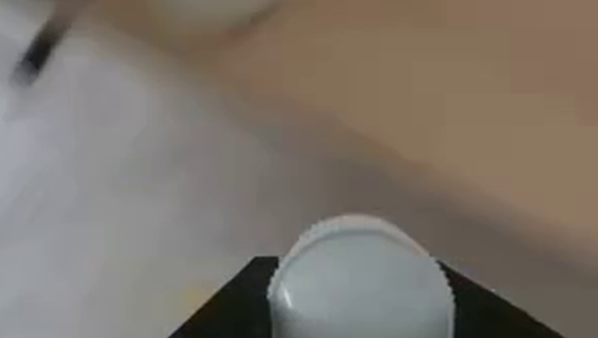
Prompt: depth from camera for the white-capped bottle at pixel (361,326)
(Unit: cm) Tell me briefly.
Response: Somewhere near 8.6 cm.

Prompt: How far away from the viewer does the point at (409,72) sit? (Unit: cm) Tell me briefly.
Response: It's about 17.9 cm away.

Prompt: What's the depth of the point at (37,170) in this frame? (Unit: cm) Tell me briefly.
Response: 33.1 cm, roughly.

Prompt: Work out how far the point at (566,237) is from the camera's viewpoint. (Unit: cm) Tell me briefly.
Response: Somewhere near 16.7 cm.

Prompt: Depth estimate for the point at (387,104), please. (Unit: cm) Tell me briefly.
Response: Maybe 17.8 cm.

